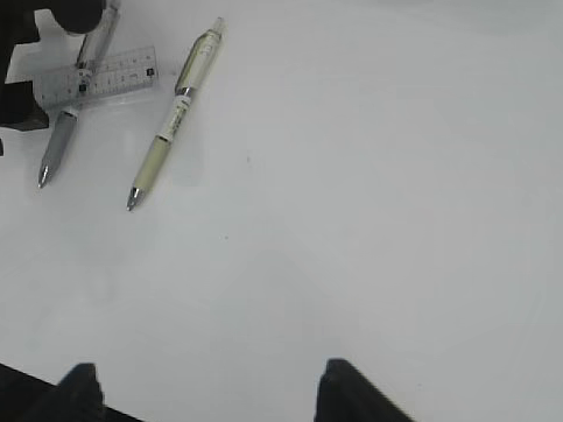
Say the grey pen seen at (94,47) is blown leftward. Does it drift toward the middle or the edge of the image?
=> The edge
After spinning the image a full circle, would the ruler seen at (131,70) lie left or right of centre?
=> Left
